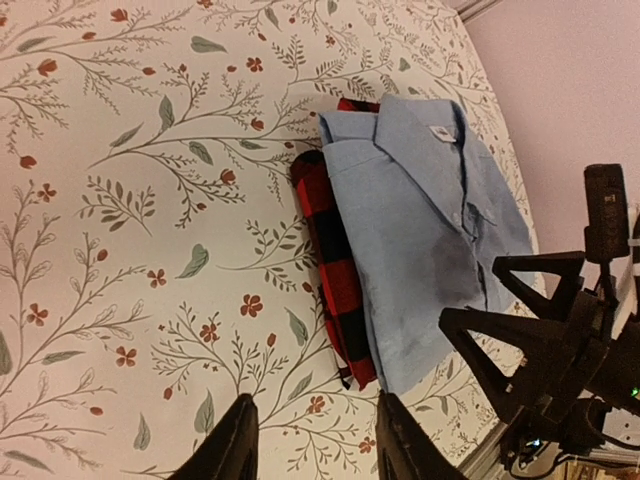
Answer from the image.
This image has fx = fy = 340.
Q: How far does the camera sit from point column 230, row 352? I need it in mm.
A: Around 218 millimetres.
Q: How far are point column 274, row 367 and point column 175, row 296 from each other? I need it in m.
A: Around 0.087 metres.
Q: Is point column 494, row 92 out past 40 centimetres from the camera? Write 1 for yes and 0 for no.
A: 1
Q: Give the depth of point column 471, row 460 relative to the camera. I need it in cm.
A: Around 34.4 centimetres.
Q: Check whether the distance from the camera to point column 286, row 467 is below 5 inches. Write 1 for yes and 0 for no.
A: 0
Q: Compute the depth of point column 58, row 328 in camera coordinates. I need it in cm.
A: Around 15.9 centimetres.
